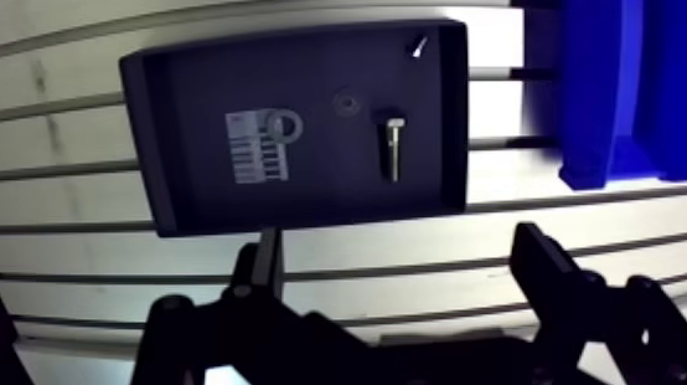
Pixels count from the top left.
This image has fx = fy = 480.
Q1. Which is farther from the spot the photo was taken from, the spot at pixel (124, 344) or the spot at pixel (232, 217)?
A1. The spot at pixel (124, 344).

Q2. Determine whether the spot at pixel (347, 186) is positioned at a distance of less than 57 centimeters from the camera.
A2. Yes.

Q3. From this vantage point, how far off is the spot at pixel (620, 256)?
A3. 37.4 centimeters.

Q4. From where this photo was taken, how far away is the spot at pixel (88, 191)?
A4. 32.4 centimeters.

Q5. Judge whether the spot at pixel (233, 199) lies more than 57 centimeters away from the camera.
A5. No.

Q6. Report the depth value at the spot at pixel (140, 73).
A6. 26.3 centimeters.

